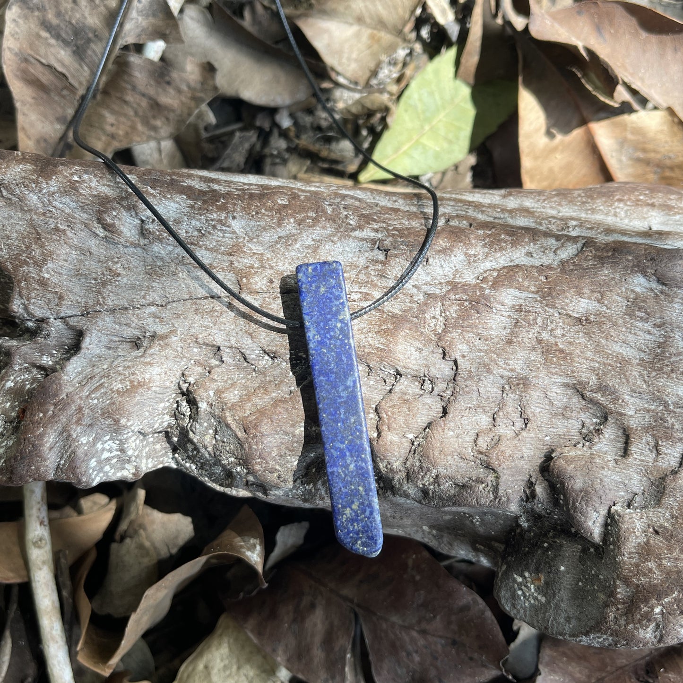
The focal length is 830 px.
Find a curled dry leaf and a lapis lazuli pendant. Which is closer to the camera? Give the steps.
Curled dry leaf: at (164, 592), depth ≈ 17.8 cm
Lapis lazuli pendant: at (339, 406), depth ≈ 15.5 cm
Compare the depths: 15.5 < 17.8
Answer: lapis lazuli pendant
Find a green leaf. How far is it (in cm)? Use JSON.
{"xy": [440, 121], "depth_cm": 22.6}
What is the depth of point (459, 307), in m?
0.16
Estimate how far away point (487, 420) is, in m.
0.16
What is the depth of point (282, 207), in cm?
16.4
